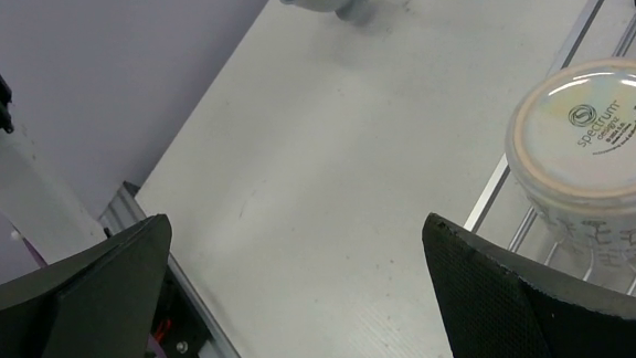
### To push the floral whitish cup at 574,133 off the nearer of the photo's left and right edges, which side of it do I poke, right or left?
left

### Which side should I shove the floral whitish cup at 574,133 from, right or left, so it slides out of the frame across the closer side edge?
left

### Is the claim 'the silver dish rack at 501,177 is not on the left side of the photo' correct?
yes

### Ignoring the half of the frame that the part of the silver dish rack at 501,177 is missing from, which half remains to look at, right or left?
right

